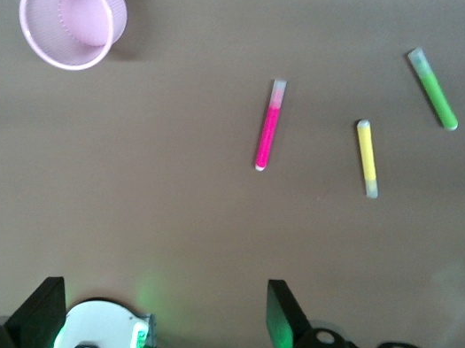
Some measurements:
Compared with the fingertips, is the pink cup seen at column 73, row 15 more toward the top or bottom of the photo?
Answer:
top
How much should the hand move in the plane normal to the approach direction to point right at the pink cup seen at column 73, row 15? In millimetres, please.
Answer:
left 126 millimetres, then up 225 millimetres
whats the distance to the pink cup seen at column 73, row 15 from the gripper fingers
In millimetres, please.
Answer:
370 millimetres
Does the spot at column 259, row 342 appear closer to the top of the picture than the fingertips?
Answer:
no
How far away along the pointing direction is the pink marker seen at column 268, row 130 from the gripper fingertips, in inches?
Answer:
12.5 inches
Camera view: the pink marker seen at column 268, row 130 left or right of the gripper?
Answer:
right
